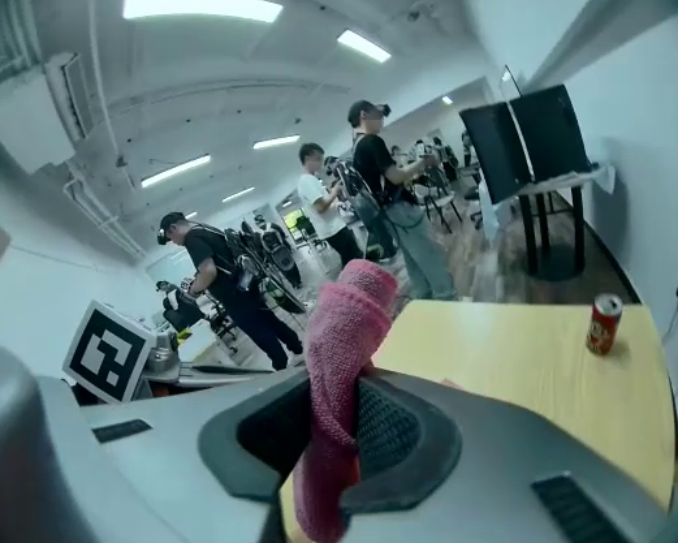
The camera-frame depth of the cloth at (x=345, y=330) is 9.1 cm.
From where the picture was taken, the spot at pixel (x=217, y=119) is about 270.8 cm away.
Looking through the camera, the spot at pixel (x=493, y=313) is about 38.9 cm away.
